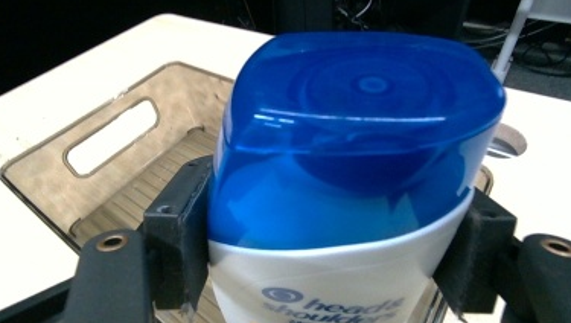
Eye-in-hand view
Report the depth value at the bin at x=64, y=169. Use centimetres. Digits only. 24.5
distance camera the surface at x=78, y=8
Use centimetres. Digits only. 87.1
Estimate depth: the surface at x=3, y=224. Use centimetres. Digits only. 28.1
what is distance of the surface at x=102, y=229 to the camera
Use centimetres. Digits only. 26.4
